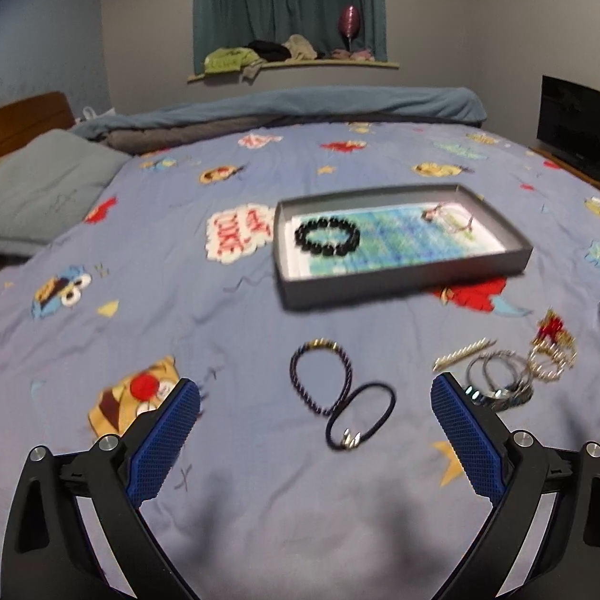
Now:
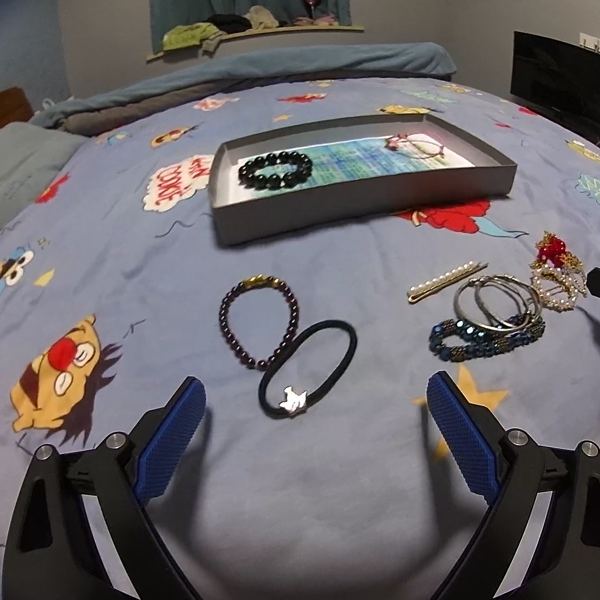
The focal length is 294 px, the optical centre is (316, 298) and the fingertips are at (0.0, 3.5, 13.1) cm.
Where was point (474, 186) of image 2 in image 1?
[495, 267]
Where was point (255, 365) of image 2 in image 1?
[321, 413]
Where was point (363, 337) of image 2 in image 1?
[400, 396]
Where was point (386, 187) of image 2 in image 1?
[424, 271]
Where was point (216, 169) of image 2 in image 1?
[276, 231]
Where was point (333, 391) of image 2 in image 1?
[377, 434]
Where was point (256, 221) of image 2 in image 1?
[316, 292]
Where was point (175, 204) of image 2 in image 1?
[237, 257]
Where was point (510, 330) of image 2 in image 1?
[505, 395]
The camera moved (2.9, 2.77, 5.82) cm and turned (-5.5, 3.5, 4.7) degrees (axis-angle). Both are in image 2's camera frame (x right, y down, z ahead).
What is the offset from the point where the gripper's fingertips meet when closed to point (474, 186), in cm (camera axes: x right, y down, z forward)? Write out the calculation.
Match in image 1: (495, 267)
Lens distortion: too large to triangulate
Depth by eye ≈ 23.2 cm
Right of the camera ≈ 14.7 cm
Down from the camera ≈ -10.4 cm
From the fingertips = (right, down, depth) − fingertips = (14.7, -10.4, 23.2) − (0.0, 3.5, 13.1) = (14.7, -13.9, 10.1) cm
Would closing now pinch that exact spot? no
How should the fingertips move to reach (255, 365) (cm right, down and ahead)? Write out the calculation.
Match in image 1: (321, 413)
Lens distortion: small
Corrected for the turn = (321, 413) rotated by (5.5, -3.5, -4.7) degrees = (311, 382)
Parallax in x = 311 − 255 = 56 px
Pixels from centre = 311 − 316 = -5 px
Depth = (focal length × move right − pixels from centre × move ahead) / parallax = (294 × 2.9 − (-5) × 5.82) / 56 = (852.6 − (-29.1)) / 56 = 881.7 / 56 = 15.7 cm
Right of the camera ≈ -3.4 cm
Down from the camera ≈ 3.8 cm
From the fingertips = (right, down, depth) − fingertips = (-3.4, 3.8, 15.7) − (0.0, 3.5, 13.1) = (-3.4, 0.3, 2.6) cm
Would closing now pinch that exact spot? no
